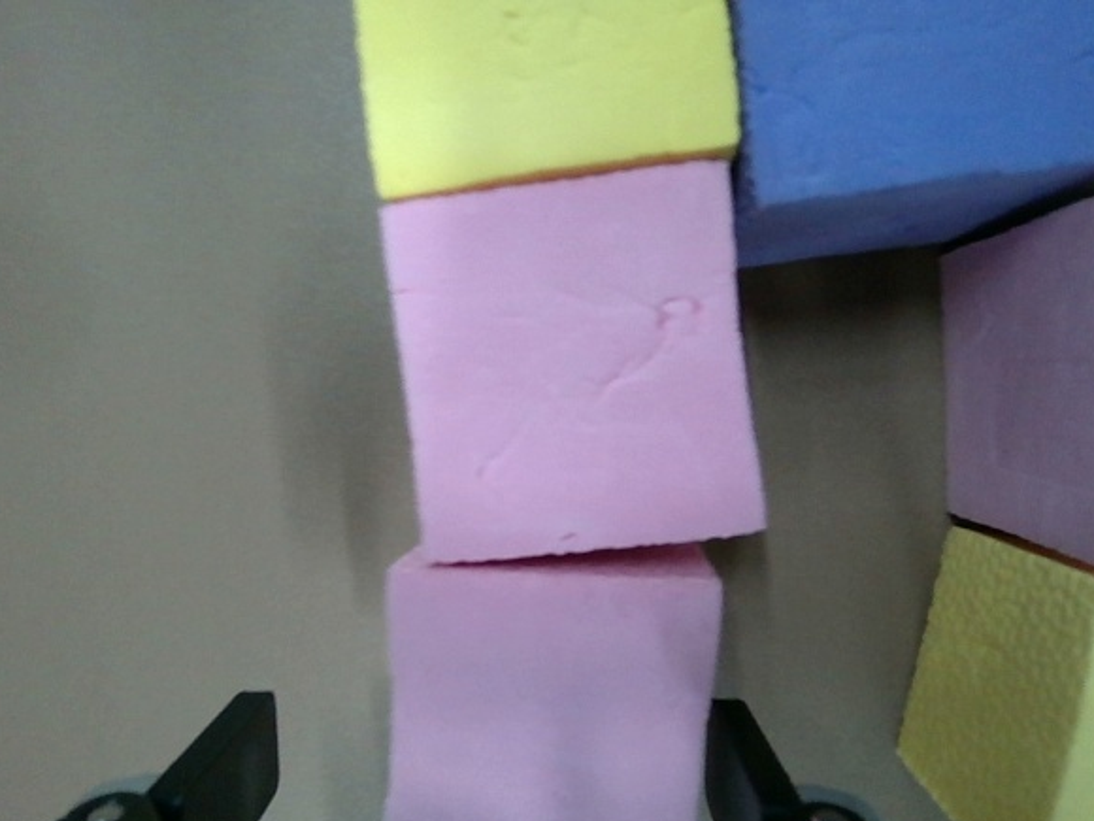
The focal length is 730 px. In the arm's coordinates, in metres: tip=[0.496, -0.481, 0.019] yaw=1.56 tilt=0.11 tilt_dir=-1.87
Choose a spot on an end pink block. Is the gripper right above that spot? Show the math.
End pink block: pixel (549, 718)
Where the gripper would land: (493, 737)
Error right in the picture ≈ 0.016 m
Error up in the picture ≈ 0.019 m
Picture right, in the arm's axes = (cos(yaw), sin(yaw)) = (cos(1.56), sin(1.56)) = (0.011, 1.000)
Picture up, in the arm's axes = (-sin(yaw), cos(yaw)) = (-1.000, 0.011)
Move = error right × picture right + error up × picture up = 0.016 × (0.011, 1.000) + 0.019 × (-1.000, 0.011) = (-0.019, 0.016) m
Target = tip + move = (0.496, -0.481) + (-0.019, 0.016) = (0.477, -0.465) m
Distance to move = √((-0.019)² + 0.016²) = 0.025 m
Lined up (within 0.02 m)? 0.025 ≥ 0.02, so no
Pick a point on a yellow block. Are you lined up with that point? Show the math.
Yellow block: pixel (542, 85)
Where the gripper would land: (493, 737)
Error right in the picture ≈ 0.018 m
Error up in the picture ≈ 0.125 m
Picture right, in the arm's axes = (cos(yaw), sin(yaw)) = (cos(1.56), sin(1.56)) = (0.011, 1.000)
Picture up, in the arm's axes = (-sin(yaw), cos(yaw)) = (-1.000, 0.011)
Move = error right × picture right + error up × picture up = 0.018 × (0.011, 1.000) + 0.125 × (-1.000, 0.011) = (-0.125, 0.019) m
Target = tip + move = (0.496, -0.481) + (-0.125, 0.019) = (0.371, -0.462) m
Distance to move = √((-0.125)² + 0.019²) = 0.126 m
Lined up (within 0.02 m)? 0.126 ≥ 0.02, so no
